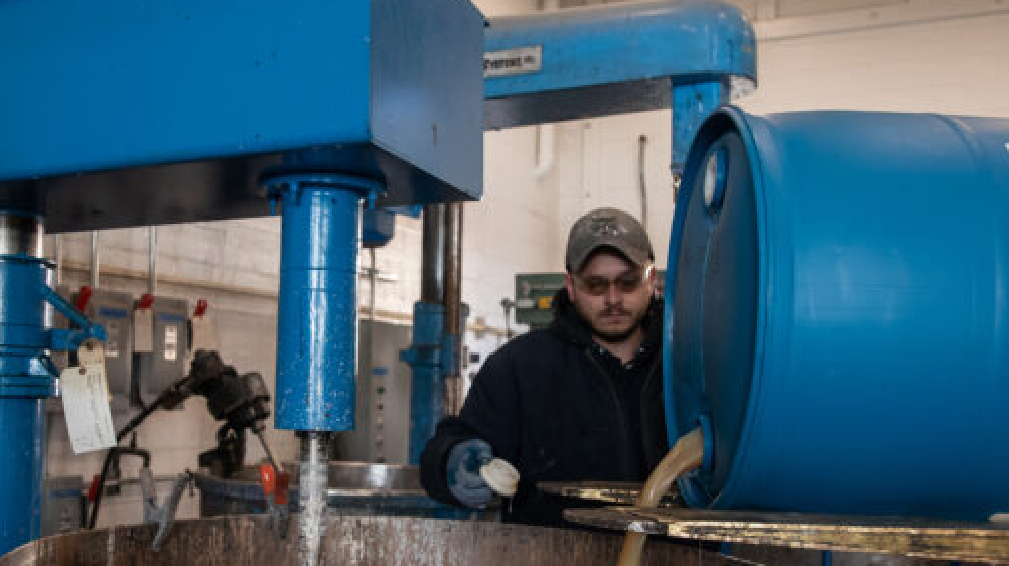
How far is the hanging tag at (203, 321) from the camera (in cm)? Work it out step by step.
Opposite edges: (201, 298), (204, 350)
True size ≈ 17.7 cm
Size in the image = sqrt((204 - 201)^2 + (350 - 298)^2) = 52 px
Focal length ≈ 910 px
Distance = focal length * true size / size in the image = 910 * 17.7 / 52 = 309.8 cm
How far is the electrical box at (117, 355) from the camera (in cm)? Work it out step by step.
Opposite edges: (119, 291), (116, 410)
True size ≈ 35.9 cm
Size in the image = sqrt((119 - 116)^2 + (410 - 291)^2) = 119 px
Distance = focal length * true size / size in the image = 910 * 35.9 / 119 = 274.5 cm
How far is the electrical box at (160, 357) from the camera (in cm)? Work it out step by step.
Opposite edges: (146, 294), (141, 406)
True size ≈ 35.4 cm
Size in the image = sqrt((146 - 141)^2 + (406 - 294)^2) = 112 px
Distance = focal length * true size / size in the image = 910 * 35.4 / 112 = 287.6 cm
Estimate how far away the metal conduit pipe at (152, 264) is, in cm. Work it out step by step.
Opposite edges: (153, 226), (150, 293)
True size ≈ 21.9 cm
Size in the image = sqrt((153 - 150)^2 + (293 - 226)^2) = 67 px
Distance = focal length * true size / size in the image = 910 * 21.9 / 67 = 297.4 cm
